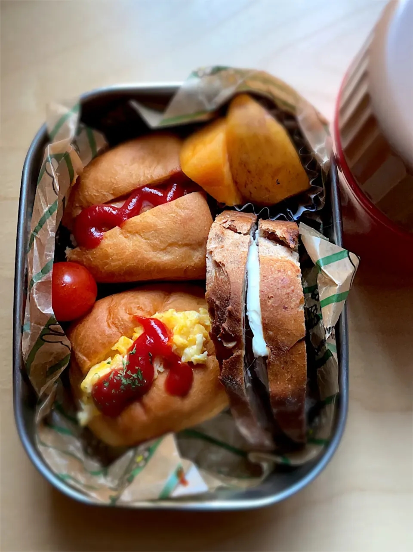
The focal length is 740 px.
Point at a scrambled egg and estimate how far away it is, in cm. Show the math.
Position in the image: (183, 346)
Opposite edges: (82, 393), (209, 318)
Apparent size = sqrt((209 - 82)**2 + (393 - 318)**2) = 147 px
Real size ~ 5.9 cm
Distance from the camera = focal length * real size / apparent size = 740 * 5.9 / 147 = 29.7 cm
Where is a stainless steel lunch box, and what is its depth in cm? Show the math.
Position in the image: (23, 388)
Opposite edges: (43, 126), (255, 507)
Apparent size = sqrt((255 - 43)**2 + (507 - 126)**2) = 436 px
Real size ~ 17.2 cm
Distance from the camera = focal length * real size / apparent size = 740 * 17.2 / 436 = 29.2 cm
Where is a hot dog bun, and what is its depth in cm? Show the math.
Position in the image: (157, 399)
Opposite edges: (114, 295), (172, 431)
Apparent size = sqrt((172 - 114)**2 + (431 - 295)**2) = 148 px
Real size ~ 6.0 cm
Distance from the camera = focal length * real size / apparent size = 740 * 6.0 / 148 = 30.0 cm
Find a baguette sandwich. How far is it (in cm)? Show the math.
Position in the image: (259, 325)
Opposite edges: (245, 214), (272, 448)
Apparent size = sqrt((272 - 245)**2 + (448 - 214)**2) = 236 px
Real size ~ 9.0 cm
Distance from the camera = focal length * real size / apparent size = 740 * 9.0 / 236 = 28.2 cm
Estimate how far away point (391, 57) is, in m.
0.285
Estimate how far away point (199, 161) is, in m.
0.305
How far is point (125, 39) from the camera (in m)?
0.357
